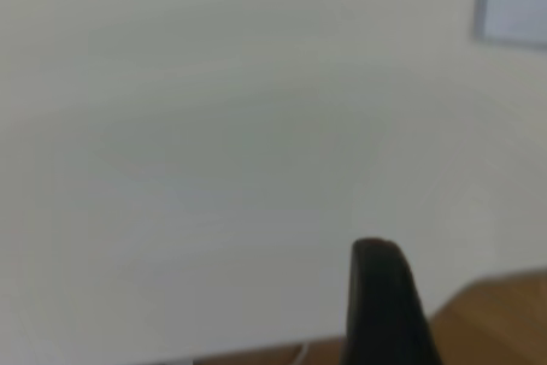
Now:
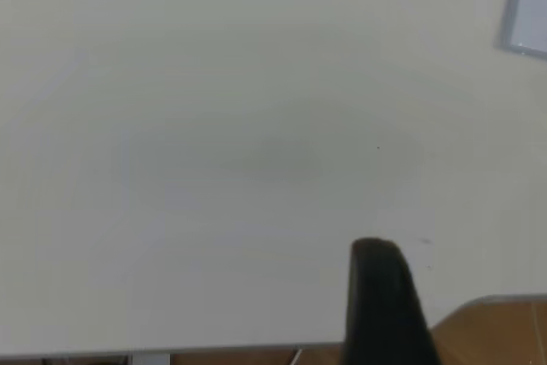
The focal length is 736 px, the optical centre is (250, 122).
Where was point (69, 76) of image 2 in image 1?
[71, 107]
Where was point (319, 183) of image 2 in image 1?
[319, 186]
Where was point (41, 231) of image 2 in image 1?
[64, 259]
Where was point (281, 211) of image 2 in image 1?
[286, 216]
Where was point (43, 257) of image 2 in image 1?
[69, 283]
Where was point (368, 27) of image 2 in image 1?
[348, 30]
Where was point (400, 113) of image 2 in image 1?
[387, 111]
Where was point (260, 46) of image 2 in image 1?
[249, 59]
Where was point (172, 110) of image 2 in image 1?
[173, 130]
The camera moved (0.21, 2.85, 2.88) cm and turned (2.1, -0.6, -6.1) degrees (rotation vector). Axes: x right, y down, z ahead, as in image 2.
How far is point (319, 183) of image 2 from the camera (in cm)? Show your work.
In image 1: (319, 186)
Lens distortion: small
With the camera's turn undone = (319, 186) rotated by (-2.1, 0.6, 6.1) degrees = (318, 221)
Parallax in y = 221 - 183 = 38 px
Pixels from centre = 221 - 122 = 99 px
Depth = (focal length * move down - pixels from centre * move ahead) / parallax = (736 * 2.85 - 99 * 2.88) / 38 = (2097.6 - 285.12) / 38 = 1812.48 / 38 = 47.7 cm
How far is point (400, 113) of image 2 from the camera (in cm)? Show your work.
In image 1: (387, 111)
Lens distortion: small
With the camera's turn undone = (387, 111) rotated by (-2.1, 0.6, 6.1) degrees = (394, 153)
Parallax in y = 153 - 113 = 40 px
Pixels from centre = 153 - 122 = 31 px
Depth = (focal length * move down - pixels from centre * move ahead) / parallax = (736 * 2.85 - 31 * 2.88) / 40 = (2097.6 - 89.28) / 40 = 2008.32 / 40 = 50.2 cm
